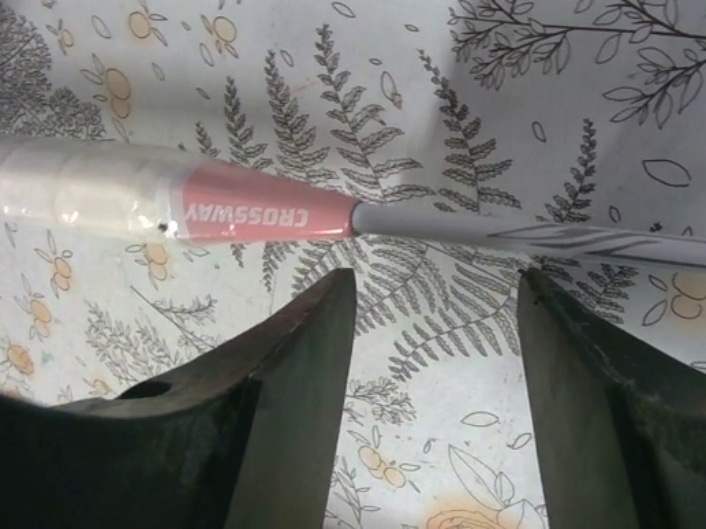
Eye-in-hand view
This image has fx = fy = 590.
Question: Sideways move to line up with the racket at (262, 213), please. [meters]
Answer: Estimate: 0.041 meters to the left.

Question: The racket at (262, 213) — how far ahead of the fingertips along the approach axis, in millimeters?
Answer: About 6 millimeters.

